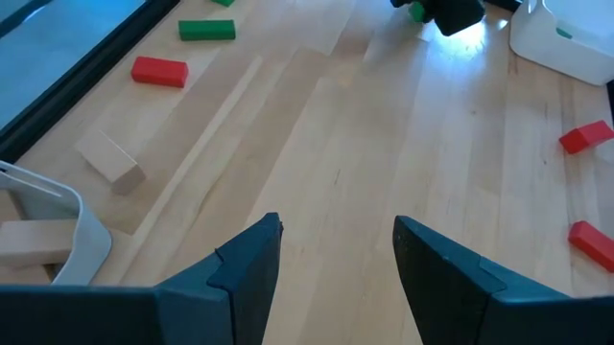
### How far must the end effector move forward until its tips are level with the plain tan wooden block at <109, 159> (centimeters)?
around 19.6 centimeters

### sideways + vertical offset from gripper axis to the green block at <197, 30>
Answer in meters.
0.168 meters to the left and 0.100 meters up

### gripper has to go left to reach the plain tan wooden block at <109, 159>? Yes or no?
yes

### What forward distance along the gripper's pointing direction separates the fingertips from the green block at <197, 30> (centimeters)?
around 37.5 centimeters

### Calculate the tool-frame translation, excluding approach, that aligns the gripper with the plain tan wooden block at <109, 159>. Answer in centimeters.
20.9 centimeters to the left and 3.4 centimeters down

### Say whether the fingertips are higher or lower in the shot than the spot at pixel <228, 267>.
higher

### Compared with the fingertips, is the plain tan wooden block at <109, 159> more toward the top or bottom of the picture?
top

